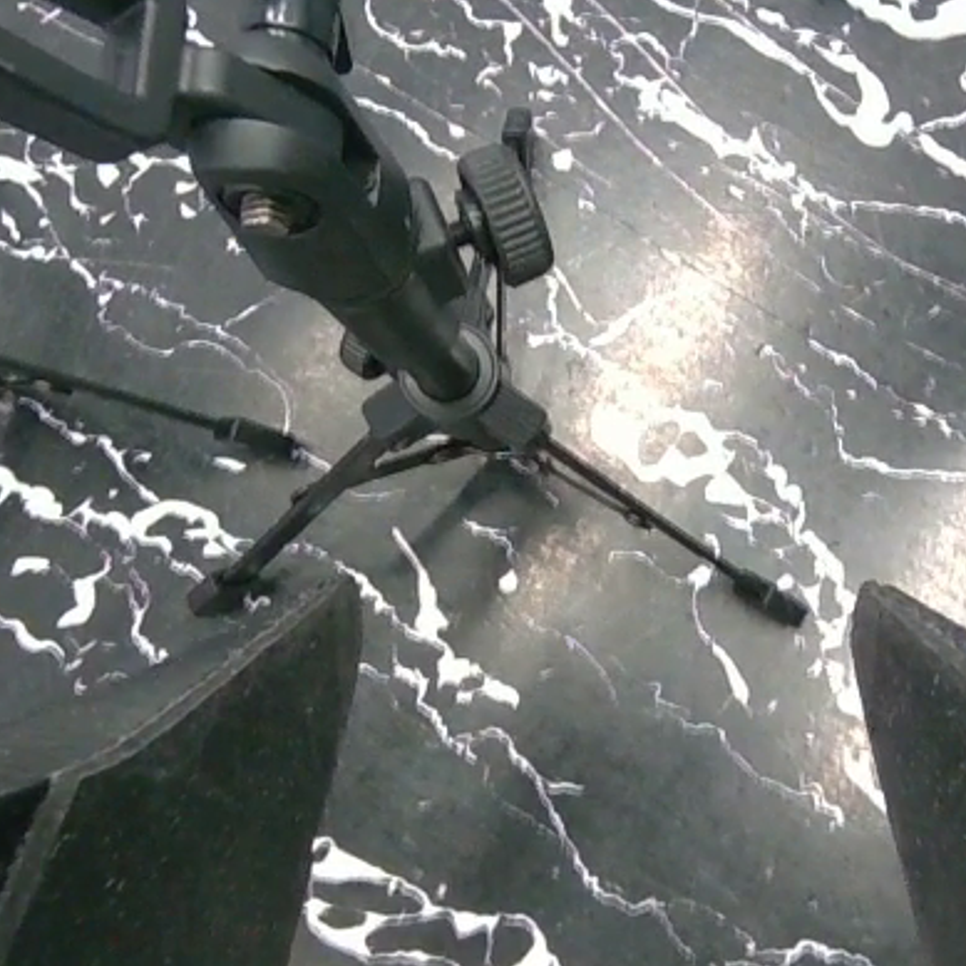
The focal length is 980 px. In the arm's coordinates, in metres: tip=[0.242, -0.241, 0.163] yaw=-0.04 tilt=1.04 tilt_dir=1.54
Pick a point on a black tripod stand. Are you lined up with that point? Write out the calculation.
Black tripod stand: at (376, 257)
Where the gripper would land if lowered vertically: (617, 628)
Offset right in the image ≈ -0.032 m
Offset up in the image ≈ 0.046 m
Image right, in the arm's axes = (cos(yaw), sin(yaw)) = (cos(-0.04), sin(-0.04)) = (0.999, -0.040)
Image up, in the arm's axes = (-sin(yaw), cos(yaw)) = (0.040, 0.999)
Move = offset right × image right + offset up × image up = -0.032 × (0.999, -0.040) + 0.046 × (0.040, 0.999) = (-0.030, 0.047) m
Goal = tip + move = (0.242, -0.241) + (-0.030, 0.047) = (0.212, -0.194) m
Length of the move = √((-0.030)² + 0.047²) = 0.056 m
Lined up (within 0.02 m)? 0.056 ≥ 0.02, so no
